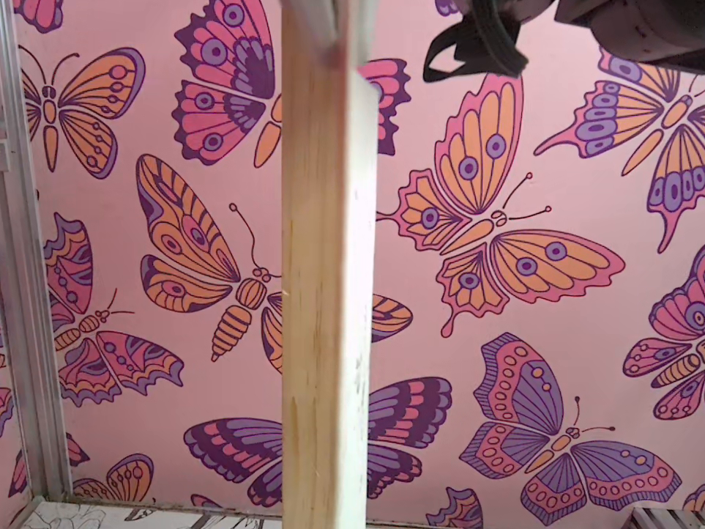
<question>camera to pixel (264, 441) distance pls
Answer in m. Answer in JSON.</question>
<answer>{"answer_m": 0.598}</answer>
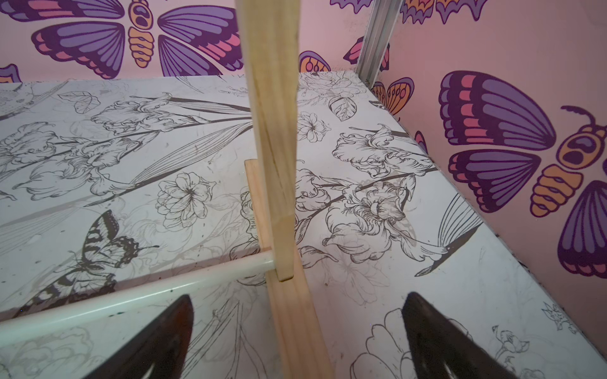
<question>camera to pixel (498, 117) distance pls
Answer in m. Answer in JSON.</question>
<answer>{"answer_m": 0.254}</answer>
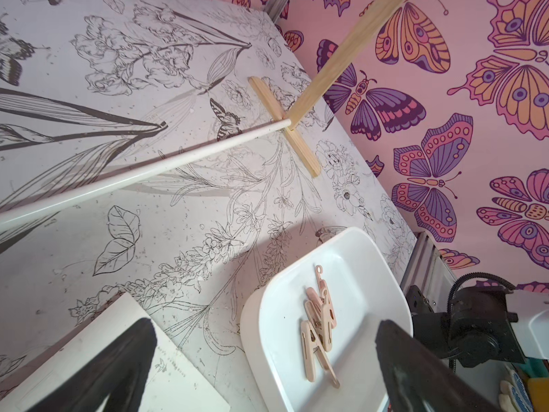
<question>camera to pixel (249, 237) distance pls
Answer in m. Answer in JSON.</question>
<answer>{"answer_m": 0.316}</answer>
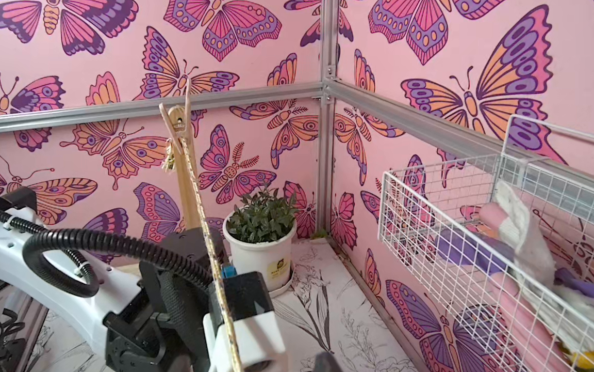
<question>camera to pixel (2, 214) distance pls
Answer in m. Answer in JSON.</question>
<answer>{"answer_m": 0.321}</answer>
